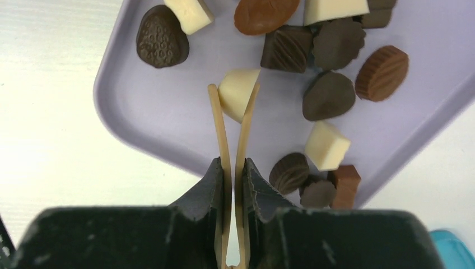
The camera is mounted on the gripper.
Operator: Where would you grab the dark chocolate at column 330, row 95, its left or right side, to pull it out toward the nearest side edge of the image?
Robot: right
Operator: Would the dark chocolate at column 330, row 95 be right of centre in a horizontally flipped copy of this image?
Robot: no
